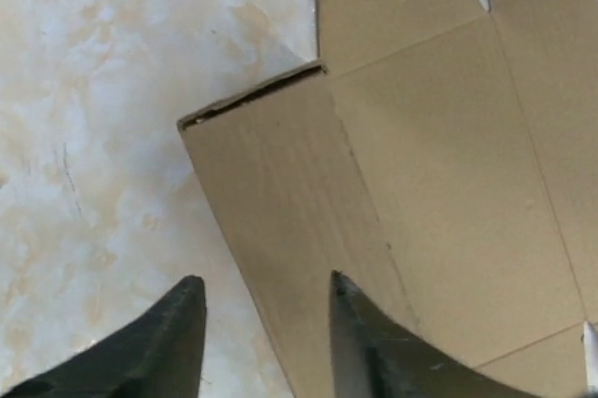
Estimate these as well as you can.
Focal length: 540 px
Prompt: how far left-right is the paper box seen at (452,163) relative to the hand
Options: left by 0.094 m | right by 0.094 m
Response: right by 0.094 m

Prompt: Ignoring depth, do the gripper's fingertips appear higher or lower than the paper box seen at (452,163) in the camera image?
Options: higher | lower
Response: lower

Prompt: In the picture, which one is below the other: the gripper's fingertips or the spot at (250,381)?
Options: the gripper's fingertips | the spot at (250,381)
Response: the spot at (250,381)

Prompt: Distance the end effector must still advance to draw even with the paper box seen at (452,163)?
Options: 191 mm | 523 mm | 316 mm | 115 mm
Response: 115 mm

